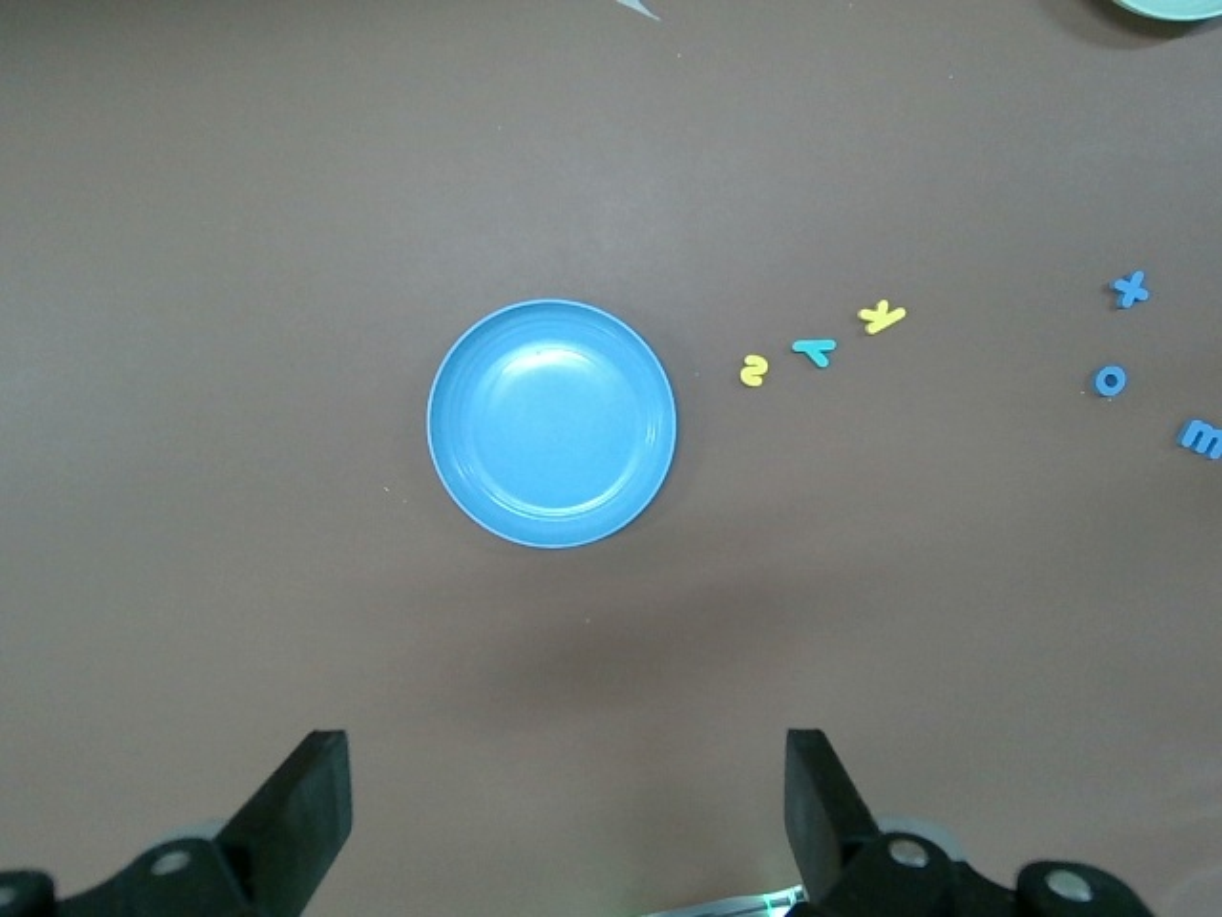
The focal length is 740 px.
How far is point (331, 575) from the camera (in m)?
0.63
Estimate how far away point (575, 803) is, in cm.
65.8
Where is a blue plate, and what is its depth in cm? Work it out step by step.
Pixel: (554, 425)
Endpoints: (428, 424), (676, 424)
Apparent size = 676 - 428 = 248 px
Actual size ~ 19.7 cm
Depth = focal length * actual size / apparent size = 740 * 19.7 / 248 = 58.8 cm
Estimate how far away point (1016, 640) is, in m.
0.64
